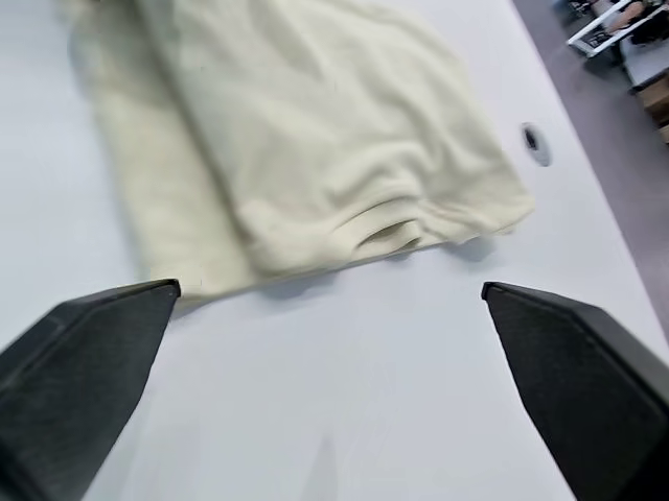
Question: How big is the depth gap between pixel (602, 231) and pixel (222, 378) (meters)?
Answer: 0.252 metres

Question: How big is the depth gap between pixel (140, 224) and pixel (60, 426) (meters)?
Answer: 0.087 metres

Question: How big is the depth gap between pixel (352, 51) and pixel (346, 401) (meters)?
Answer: 0.064 metres

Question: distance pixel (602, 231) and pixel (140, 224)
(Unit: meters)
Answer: 0.492 metres

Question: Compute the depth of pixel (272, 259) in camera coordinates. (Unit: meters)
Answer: 0.162 metres

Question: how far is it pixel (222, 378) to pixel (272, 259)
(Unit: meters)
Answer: 0.060 metres

